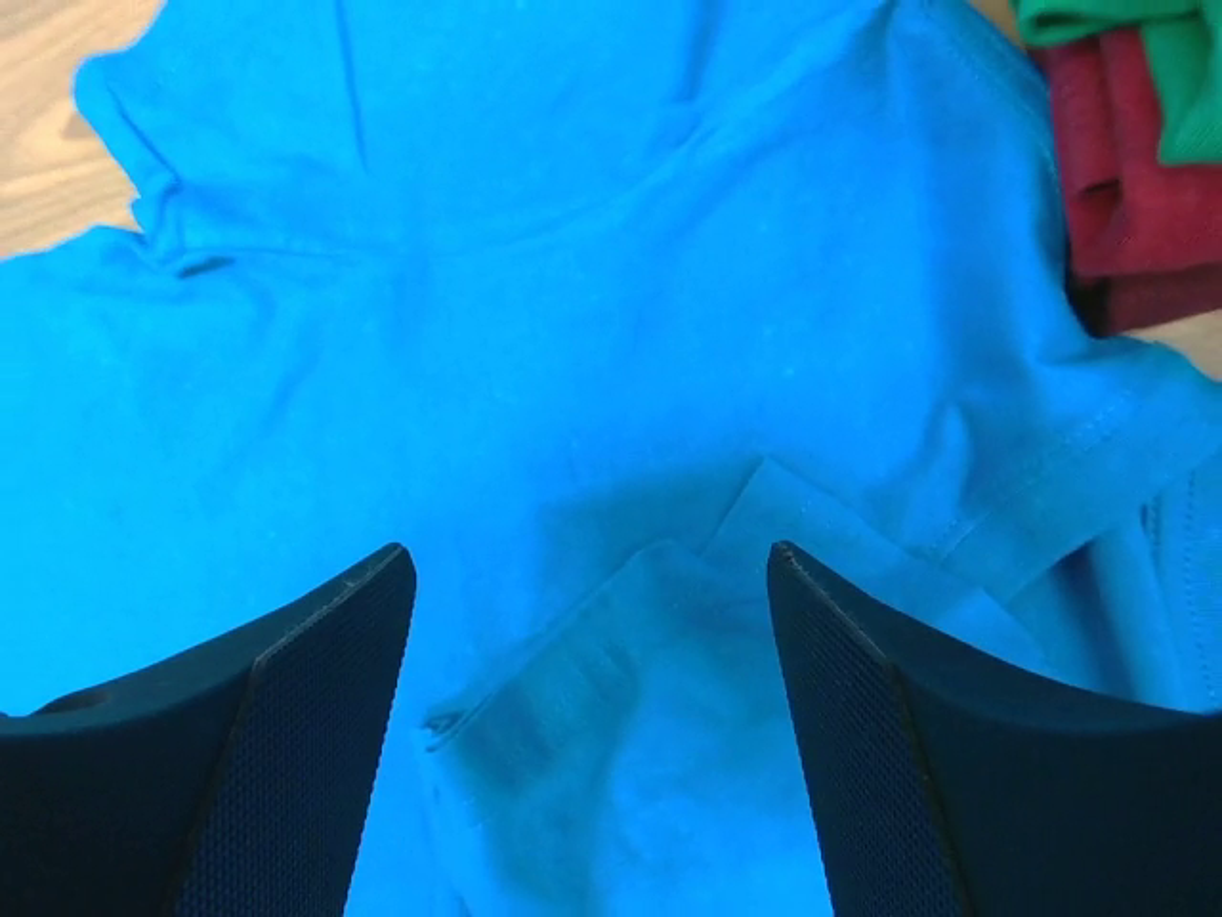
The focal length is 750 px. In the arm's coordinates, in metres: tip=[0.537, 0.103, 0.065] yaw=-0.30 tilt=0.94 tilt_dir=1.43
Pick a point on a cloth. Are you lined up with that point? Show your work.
Cloth: at (485, 281)
Going straight down, the gripper lands at: (631, 546)
Gap right in the picture ≈ -0.038 m
Gap up in the picture ≈ 0.071 m
Picture right, in the arm's axes = (cos(yaw), sin(yaw)) = (cos(-0.30), sin(-0.30)) = (0.955, -0.296)
Picture up, in the arm's axes = (-sin(yaw), cos(yaw)) = (0.296, 0.955)
Move = gap right · picture right + gap up · picture up = -0.038 · (0.955, -0.296) + 0.071 · (0.296, 0.955) = (-0.015, 0.079) m
Target = tip + move = (0.537, 0.103) + (-0.015, 0.079) = (0.522, 0.182) m
Distance to move = √((-0.015)² + 0.079²) = 0.080 m
Lined up (within 0.02 m)? 0.080 ≥ 0.02, so no
